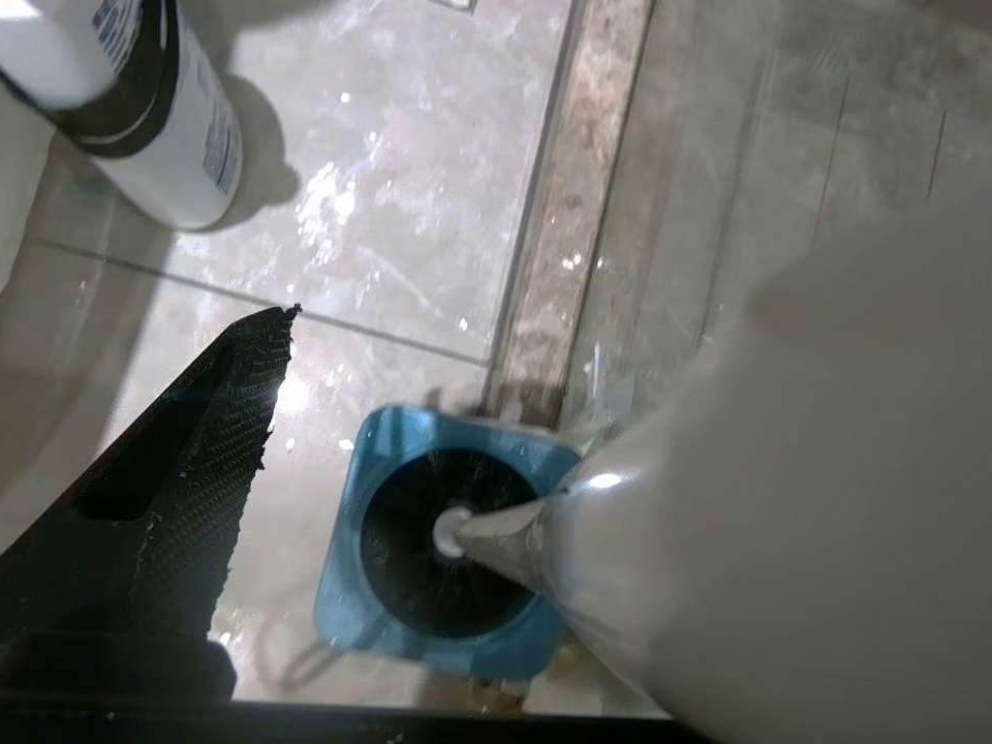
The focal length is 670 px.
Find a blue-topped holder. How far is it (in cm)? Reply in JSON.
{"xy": [417, 606], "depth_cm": 26.8}
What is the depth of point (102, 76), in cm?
24.9
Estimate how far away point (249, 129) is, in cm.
43.2
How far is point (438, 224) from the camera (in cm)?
45.0
